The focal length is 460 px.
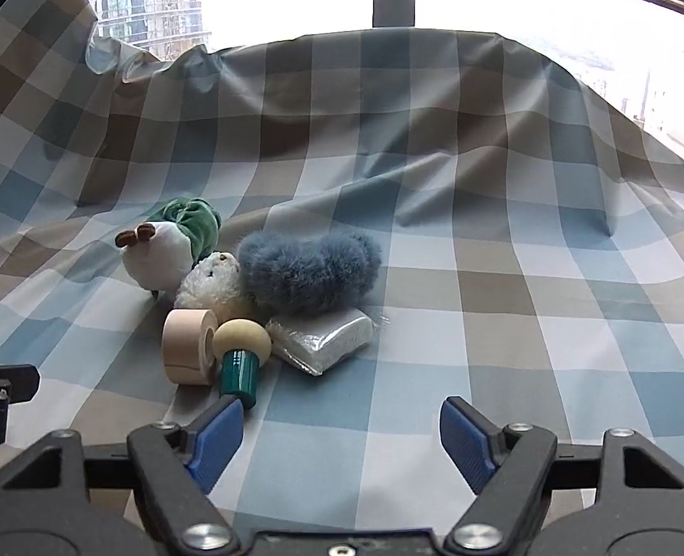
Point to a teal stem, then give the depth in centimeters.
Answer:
(240, 361), 27.1 centimeters

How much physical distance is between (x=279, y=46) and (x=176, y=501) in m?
0.595

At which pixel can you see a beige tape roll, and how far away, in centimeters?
[189, 345], 26.0 centimeters

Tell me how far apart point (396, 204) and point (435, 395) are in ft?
0.824

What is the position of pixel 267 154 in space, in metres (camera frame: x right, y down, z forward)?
(-0.092, -0.154, 0.557)

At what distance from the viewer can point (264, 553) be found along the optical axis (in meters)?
0.057

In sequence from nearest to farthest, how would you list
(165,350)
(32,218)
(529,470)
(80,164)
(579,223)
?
(529,470) → (165,350) → (579,223) → (32,218) → (80,164)

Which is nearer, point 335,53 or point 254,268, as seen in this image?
point 254,268

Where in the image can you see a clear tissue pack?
(324, 342)

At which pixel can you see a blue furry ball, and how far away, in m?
[311, 271], 0.293 m

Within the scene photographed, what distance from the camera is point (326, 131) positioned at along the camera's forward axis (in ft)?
1.793

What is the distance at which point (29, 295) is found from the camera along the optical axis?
35.9cm

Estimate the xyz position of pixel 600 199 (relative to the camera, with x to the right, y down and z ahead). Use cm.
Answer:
(29.7, -9.2, 47.0)

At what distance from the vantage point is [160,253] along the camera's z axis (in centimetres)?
31.6

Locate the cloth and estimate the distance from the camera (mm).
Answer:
(519, 286), 380 mm

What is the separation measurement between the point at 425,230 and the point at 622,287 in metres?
0.204

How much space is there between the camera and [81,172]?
0.555m

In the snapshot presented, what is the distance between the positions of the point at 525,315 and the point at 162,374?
0.274m

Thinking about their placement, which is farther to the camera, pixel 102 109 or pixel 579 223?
pixel 102 109

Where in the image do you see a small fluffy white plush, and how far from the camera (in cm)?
(215,280), 31.9 cm

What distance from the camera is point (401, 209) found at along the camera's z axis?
1.567 ft

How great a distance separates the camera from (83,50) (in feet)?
1.828

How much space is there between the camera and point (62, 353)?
305 mm
